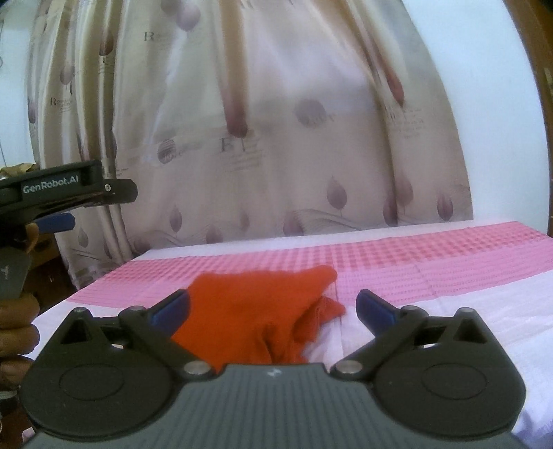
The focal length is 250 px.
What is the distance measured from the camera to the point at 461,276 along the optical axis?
0.336m

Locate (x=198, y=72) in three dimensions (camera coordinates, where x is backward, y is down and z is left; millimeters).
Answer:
(-665, -479, 225)

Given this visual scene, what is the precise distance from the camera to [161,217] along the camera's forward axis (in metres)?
0.813

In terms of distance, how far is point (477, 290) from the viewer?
285mm

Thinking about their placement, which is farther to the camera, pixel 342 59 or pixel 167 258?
pixel 167 258

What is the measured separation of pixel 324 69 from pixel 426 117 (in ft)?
0.975

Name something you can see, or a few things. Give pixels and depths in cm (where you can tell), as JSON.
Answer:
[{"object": "pink checked bedsheet", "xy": [414, 262], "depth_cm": 42.2}, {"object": "orange garment", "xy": [262, 310]}]

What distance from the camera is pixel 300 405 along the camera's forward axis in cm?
4.4

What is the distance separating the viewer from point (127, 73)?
2.093ft

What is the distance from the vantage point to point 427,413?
0.035m

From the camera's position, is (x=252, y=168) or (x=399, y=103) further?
(x=252, y=168)

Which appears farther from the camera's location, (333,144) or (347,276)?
(333,144)

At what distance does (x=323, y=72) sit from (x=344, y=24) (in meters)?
0.163

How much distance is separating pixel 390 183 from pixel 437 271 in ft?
1.045

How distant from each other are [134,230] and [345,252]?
0.692 m

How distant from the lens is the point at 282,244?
0.678m

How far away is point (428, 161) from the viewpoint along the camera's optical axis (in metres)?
0.567

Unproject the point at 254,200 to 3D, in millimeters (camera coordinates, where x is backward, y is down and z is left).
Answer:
(-714, -78, 49)
